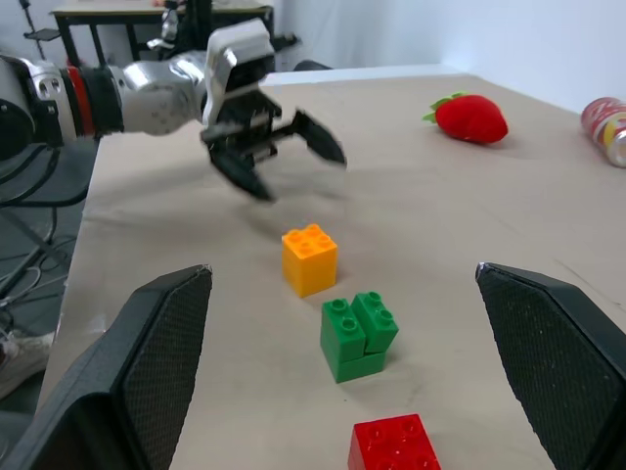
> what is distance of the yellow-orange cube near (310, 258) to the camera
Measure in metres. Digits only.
0.266
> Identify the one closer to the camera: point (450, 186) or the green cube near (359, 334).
green cube near (359, 334)
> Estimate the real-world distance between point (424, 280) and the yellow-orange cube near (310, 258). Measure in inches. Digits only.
3.7
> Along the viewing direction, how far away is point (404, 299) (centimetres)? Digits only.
28.2
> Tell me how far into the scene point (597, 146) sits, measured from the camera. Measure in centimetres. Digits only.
53.9
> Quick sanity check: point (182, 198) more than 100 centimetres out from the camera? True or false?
false
